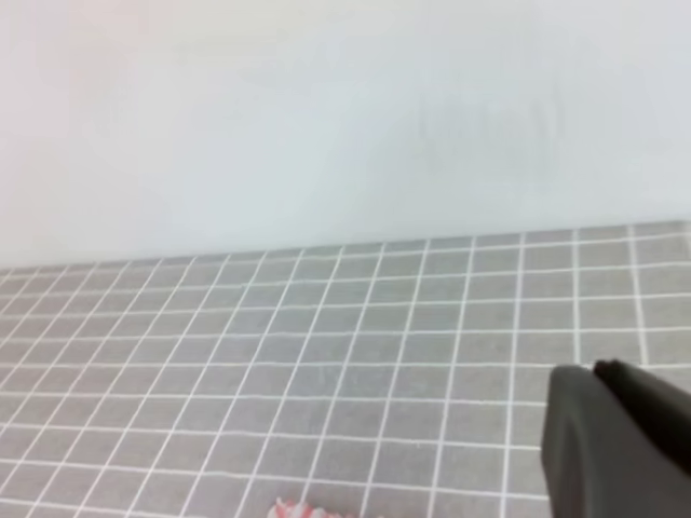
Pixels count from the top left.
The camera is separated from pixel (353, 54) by 55 cm.
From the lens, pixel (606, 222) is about 61 cm away.
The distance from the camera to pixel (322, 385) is 56 cm.
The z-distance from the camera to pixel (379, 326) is 59 cm.
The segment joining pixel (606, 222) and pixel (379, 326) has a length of 23 cm.
